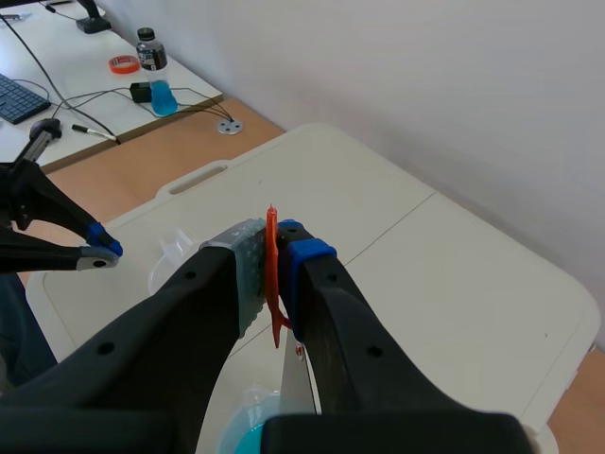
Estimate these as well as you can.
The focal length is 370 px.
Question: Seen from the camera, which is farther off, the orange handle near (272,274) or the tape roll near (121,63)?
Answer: Probably the tape roll.

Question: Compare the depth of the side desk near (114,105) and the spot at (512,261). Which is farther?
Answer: Farther: the side desk near (114,105)

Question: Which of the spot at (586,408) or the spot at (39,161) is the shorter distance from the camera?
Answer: The spot at (586,408) is closest.

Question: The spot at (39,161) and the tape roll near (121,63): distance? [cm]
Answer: Straight line: 50.0 cm.

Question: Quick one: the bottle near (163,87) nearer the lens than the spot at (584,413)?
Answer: No.

